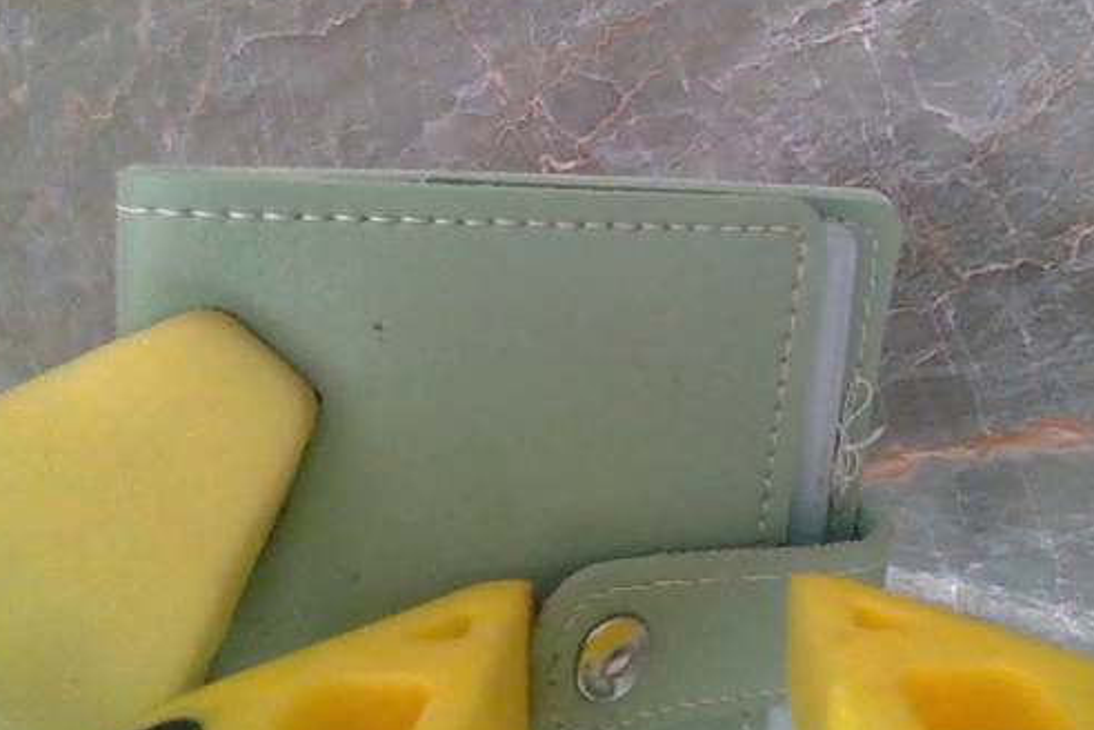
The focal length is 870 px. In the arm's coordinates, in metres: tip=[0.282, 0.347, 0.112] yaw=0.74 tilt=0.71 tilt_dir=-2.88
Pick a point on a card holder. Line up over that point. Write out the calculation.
Card holder: at (494, 372)
Where the gripper would land: (661, 613)
Error right in the picture: about -0.010 m
Error up in the picture: about 0.027 m
Picture right, in the arm's axes = (cos(yaw), sin(yaw)) = (cos(0.74), sin(0.74)) = (0.738, 0.674)
Picture up, in the arm's axes = (-sin(yaw), cos(yaw)) = (-0.674, 0.738)
Move = error right * picture right + error up * picture up = -0.010 * (0.738, 0.674) + 0.027 * (-0.674, 0.738) = (-0.026, 0.013) m
Goal = tip + move = (0.282, 0.347) + (-0.026, 0.013) = (0.256, 0.360) m
Length of the move = sqrt((-0.026)^2 + 0.013^2) = 0.029 m
Lined up before moving (within 0.02 m)? 0.029 >= 0.02, so no
